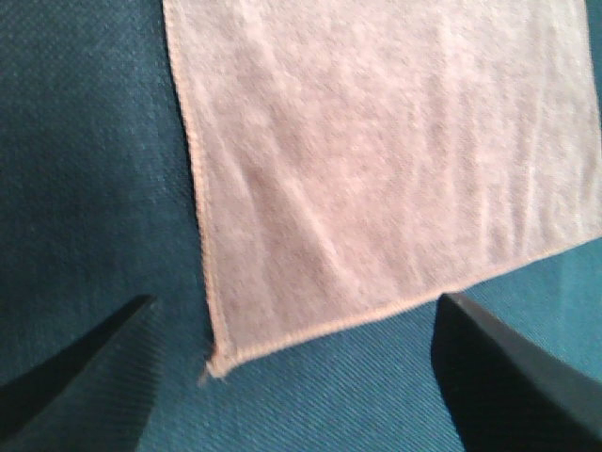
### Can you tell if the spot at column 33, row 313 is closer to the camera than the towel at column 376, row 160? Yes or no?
Yes.

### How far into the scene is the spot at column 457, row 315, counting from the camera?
10.5 cm.

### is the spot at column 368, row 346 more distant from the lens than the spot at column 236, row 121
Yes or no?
Yes.

